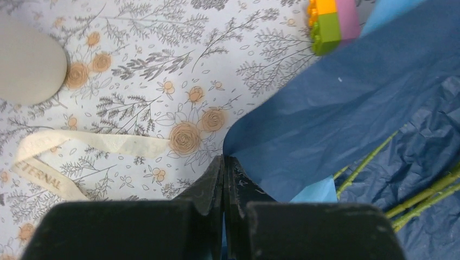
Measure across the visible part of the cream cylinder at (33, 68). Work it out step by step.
Actual size ≈ 9.3 cm
Edges: (33, 28), (33, 104)
Apparent size = 104 − 28 = 76 px
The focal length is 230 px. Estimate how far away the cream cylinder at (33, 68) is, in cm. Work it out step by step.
Depth = focal length × actual size ÷ apparent size = 230 × 9.3 ÷ 76 = 28.1 cm
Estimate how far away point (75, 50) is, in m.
0.321
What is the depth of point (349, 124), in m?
0.220
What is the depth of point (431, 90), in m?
0.230
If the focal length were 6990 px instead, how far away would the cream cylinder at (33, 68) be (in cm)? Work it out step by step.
Depth = focal length × actual size ÷ apparent size = 6990 × 9.3 ÷ 76 = 855.4 cm
